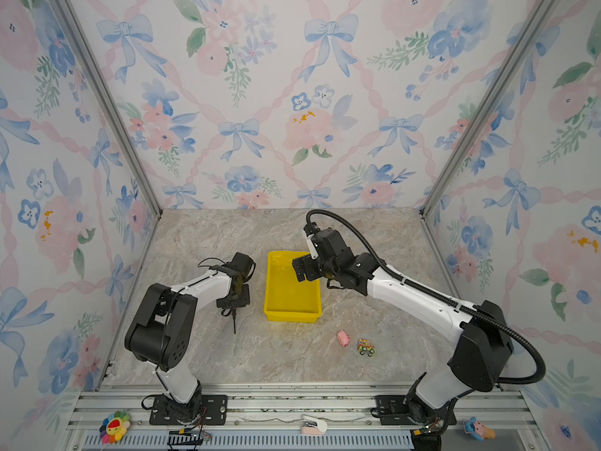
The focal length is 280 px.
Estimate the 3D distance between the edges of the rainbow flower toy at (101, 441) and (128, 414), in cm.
7.8
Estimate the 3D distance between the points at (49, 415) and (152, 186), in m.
0.805
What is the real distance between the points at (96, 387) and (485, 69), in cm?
148.5
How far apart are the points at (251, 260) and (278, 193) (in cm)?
46.3
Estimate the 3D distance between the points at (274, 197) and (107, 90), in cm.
67.7
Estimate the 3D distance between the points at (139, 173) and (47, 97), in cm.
42.5
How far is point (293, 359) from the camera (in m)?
0.843
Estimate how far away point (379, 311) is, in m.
0.942
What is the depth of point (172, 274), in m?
1.026
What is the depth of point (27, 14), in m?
0.612
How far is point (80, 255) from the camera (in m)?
0.771
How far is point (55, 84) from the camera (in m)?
0.688
